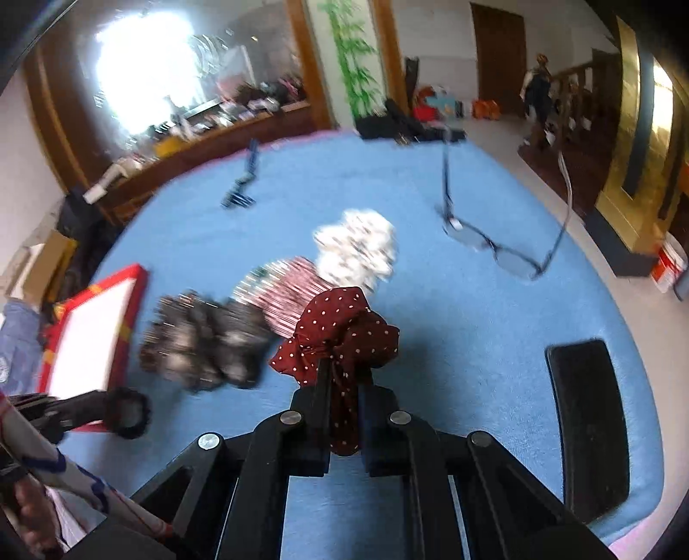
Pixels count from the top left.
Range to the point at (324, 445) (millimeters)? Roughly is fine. 66
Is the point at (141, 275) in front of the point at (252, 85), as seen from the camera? Yes.
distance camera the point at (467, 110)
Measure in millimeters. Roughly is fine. 2990
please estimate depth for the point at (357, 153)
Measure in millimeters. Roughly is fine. 497
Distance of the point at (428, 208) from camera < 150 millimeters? No.
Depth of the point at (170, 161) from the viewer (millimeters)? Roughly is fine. 740
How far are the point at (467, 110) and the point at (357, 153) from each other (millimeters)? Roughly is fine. 4087
